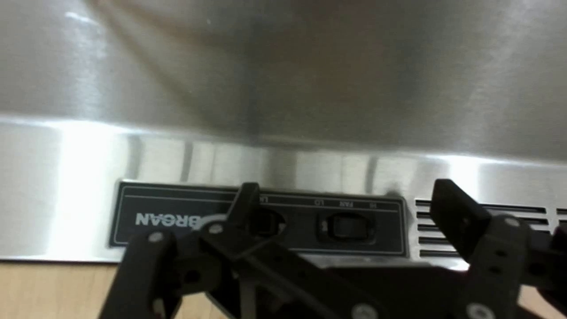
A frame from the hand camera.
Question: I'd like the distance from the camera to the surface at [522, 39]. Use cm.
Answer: Estimated at 12.1 cm.

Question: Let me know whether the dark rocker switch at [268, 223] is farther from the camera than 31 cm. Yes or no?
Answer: no

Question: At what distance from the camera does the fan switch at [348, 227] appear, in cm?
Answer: Depth: 16.3 cm.

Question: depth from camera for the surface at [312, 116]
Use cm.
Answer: Depth: 15.7 cm.

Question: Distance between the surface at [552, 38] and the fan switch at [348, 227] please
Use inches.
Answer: roughly 4.4 in

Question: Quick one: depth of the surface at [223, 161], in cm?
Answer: Roughly 16.5 cm.

